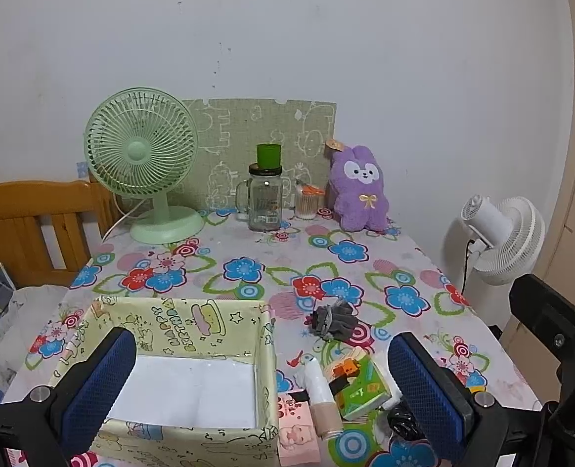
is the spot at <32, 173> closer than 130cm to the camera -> yes
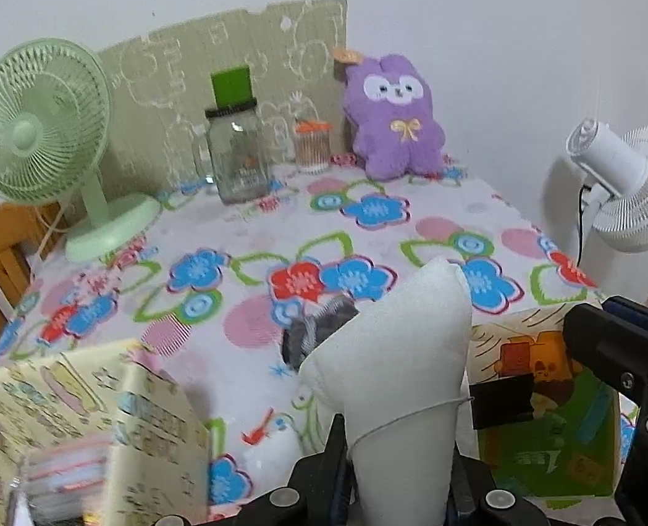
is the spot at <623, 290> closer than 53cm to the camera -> no
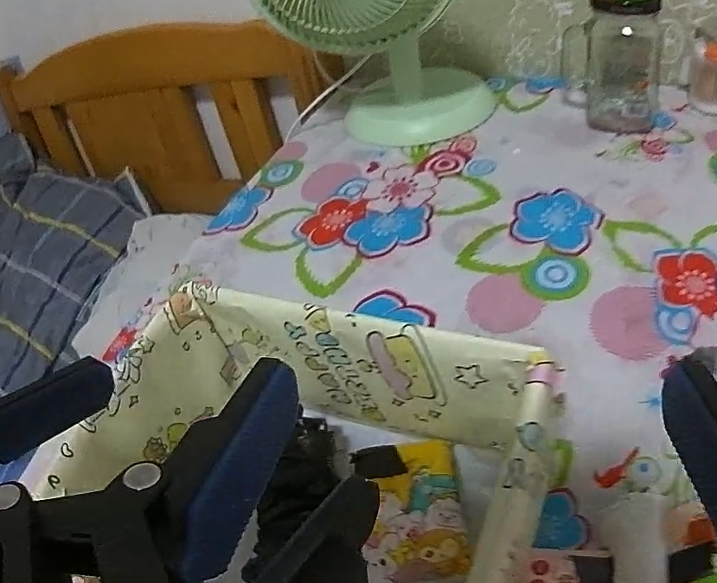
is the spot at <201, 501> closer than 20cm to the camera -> yes
